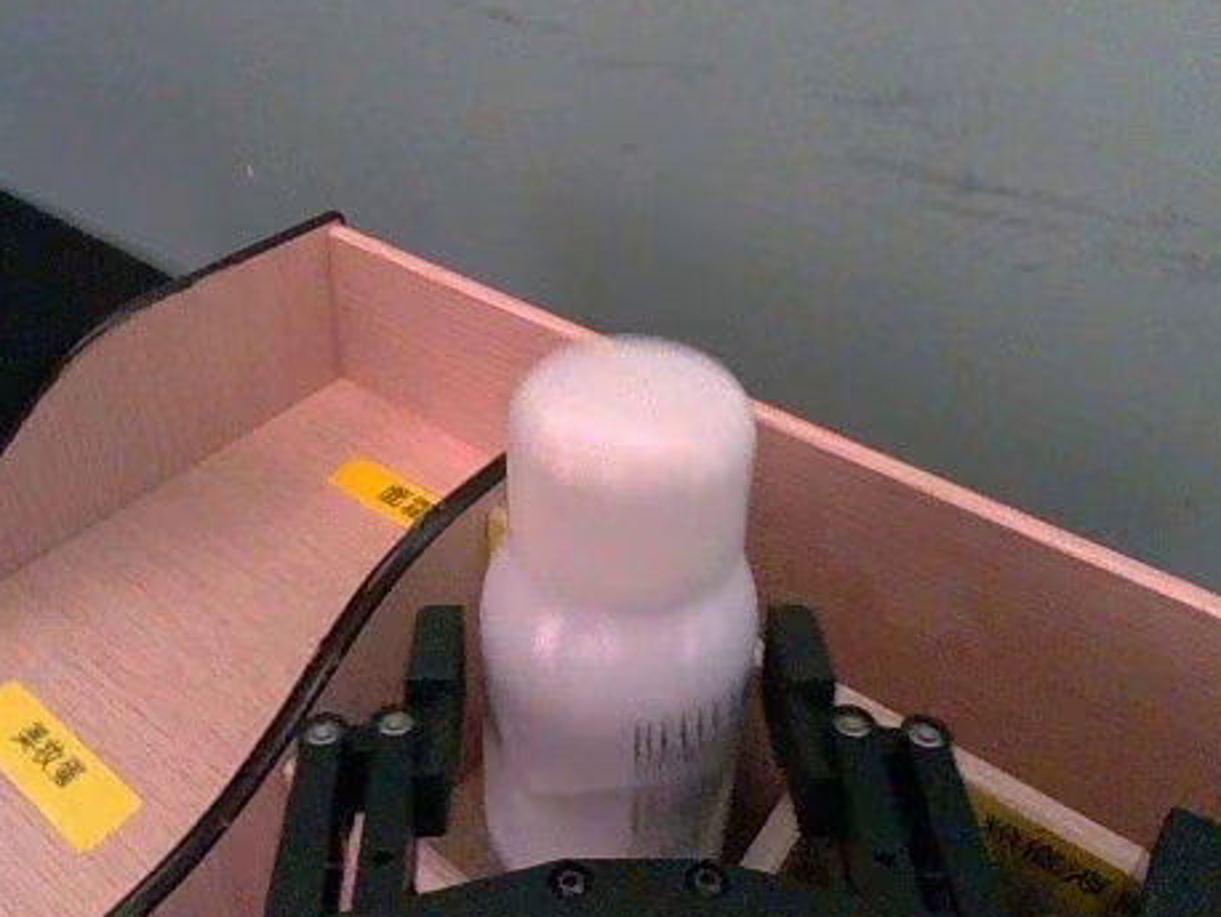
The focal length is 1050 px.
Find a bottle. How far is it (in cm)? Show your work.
Position in the image: (622, 555)
Endpoints: (480, 603), (755, 599)
Size in the image = sqrt((755 - 480)^2 + (603 - 599)^2) = 275 px
Physical size ≈ 3.9 cm
Distance = focal length * physical size / size in the image = 1050 * 3.9 / 275 = 14.9 cm
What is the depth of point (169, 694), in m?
0.233
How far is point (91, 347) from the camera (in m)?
0.260
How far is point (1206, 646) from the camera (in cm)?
19.1
